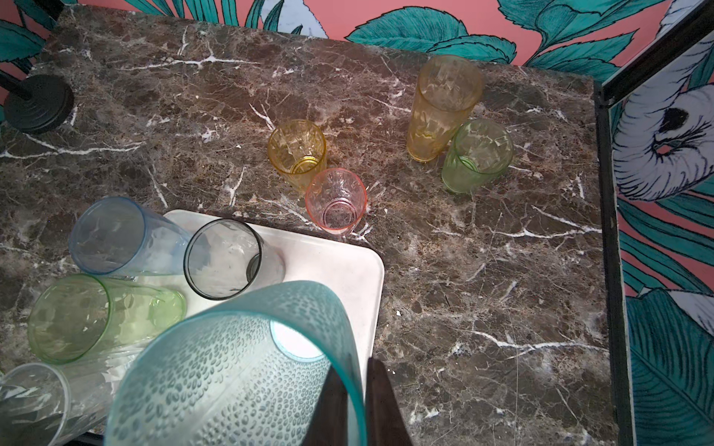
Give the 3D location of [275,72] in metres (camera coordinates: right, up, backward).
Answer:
(-0.155, 0.289, -0.495)

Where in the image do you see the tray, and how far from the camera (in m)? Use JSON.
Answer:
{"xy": [329, 262], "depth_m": 0.406}

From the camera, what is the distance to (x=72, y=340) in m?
0.270

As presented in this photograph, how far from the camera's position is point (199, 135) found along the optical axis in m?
0.464

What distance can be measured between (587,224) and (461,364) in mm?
306

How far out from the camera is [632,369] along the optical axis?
408 mm

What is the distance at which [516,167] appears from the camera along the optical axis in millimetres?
445

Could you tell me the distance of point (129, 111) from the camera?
47.7cm

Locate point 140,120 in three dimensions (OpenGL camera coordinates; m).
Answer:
(-0.403, 0.193, -0.472)

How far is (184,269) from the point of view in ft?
0.866

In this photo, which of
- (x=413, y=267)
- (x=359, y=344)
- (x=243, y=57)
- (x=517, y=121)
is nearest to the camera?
(x=359, y=344)

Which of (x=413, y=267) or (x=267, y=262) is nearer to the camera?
(x=267, y=262)

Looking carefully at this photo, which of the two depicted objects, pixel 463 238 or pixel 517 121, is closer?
pixel 463 238

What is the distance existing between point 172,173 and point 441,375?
54.5 cm

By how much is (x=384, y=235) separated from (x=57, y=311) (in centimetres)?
40.5

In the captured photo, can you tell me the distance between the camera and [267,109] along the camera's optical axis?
0.476 metres

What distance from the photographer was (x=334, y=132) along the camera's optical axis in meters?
0.464

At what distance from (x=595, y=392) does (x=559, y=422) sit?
0.069 metres
